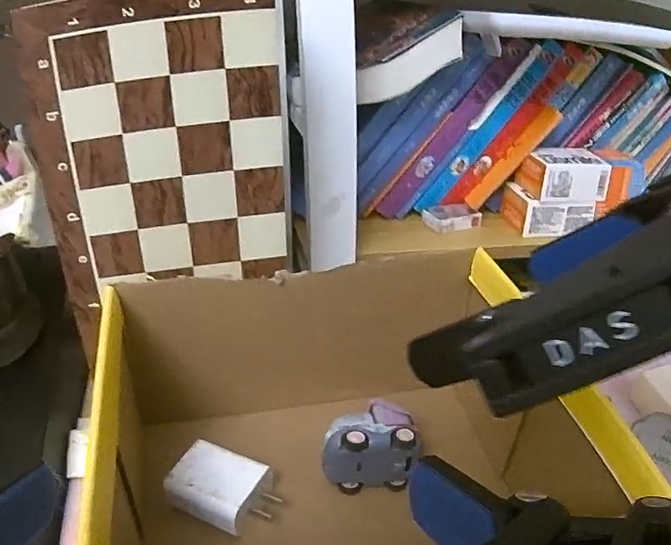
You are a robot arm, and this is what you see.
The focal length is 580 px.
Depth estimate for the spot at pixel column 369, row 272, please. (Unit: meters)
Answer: 0.355 meters
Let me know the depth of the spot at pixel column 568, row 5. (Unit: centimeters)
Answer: 66.6 centimeters
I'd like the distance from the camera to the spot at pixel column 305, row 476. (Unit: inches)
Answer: 13.6 inches
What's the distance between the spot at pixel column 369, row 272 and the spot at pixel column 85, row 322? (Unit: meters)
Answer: 0.189 meters
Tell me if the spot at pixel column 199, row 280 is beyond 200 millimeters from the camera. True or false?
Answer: true
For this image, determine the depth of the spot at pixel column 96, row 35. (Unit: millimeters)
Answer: 272 millimeters
